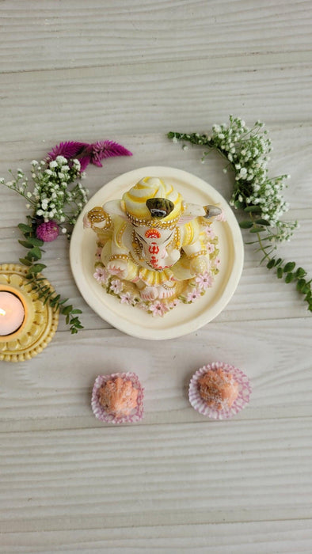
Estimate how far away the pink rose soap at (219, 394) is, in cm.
51.3
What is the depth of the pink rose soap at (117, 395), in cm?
50.8
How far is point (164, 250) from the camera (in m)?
0.510
